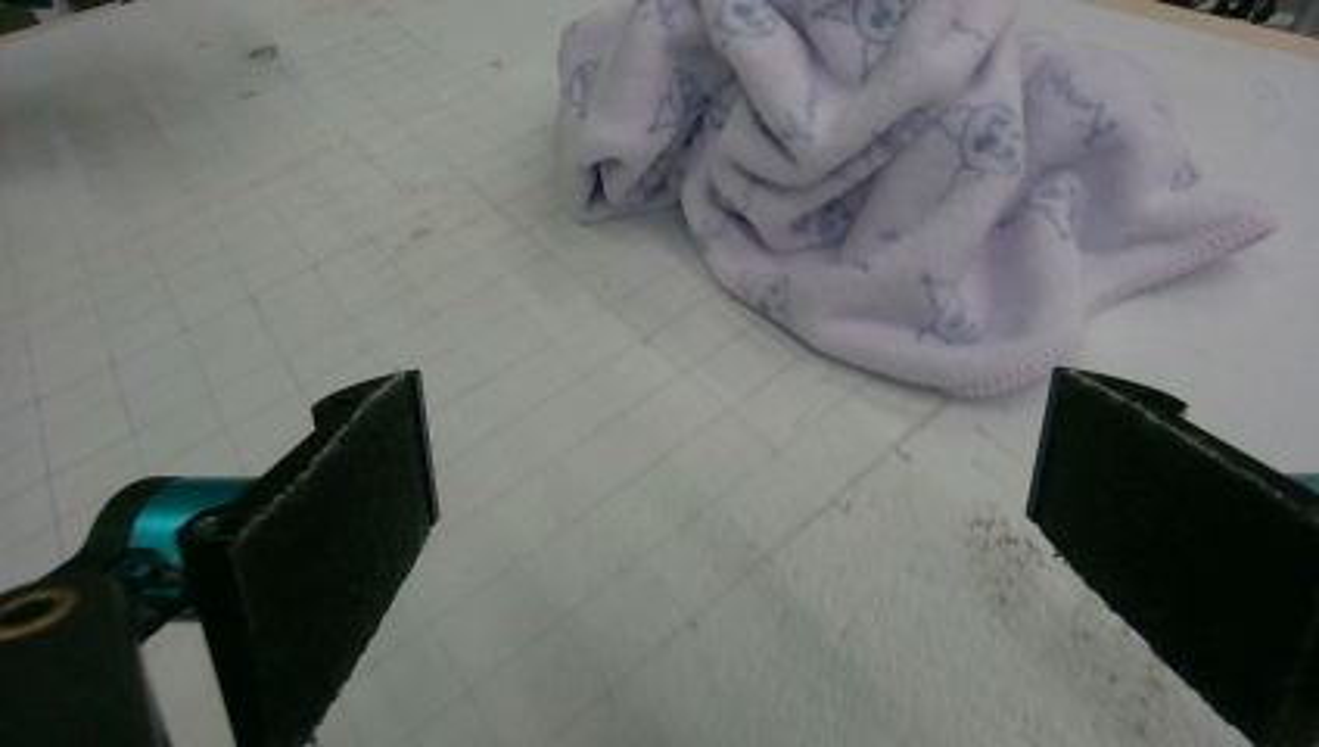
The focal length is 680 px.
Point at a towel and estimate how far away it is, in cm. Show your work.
Location: (922, 163)
Edge pixels: (570, 197), (1242, 197)
Size in pixels = 1242 − 570 = 672 px
Real size ≈ 22.2 cm
Depth = focal length × real size ÷ size in pixels = 680 × 22.2 ÷ 672 = 22.5 cm
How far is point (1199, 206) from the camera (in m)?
0.216
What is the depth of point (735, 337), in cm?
21.1
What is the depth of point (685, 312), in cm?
22.0
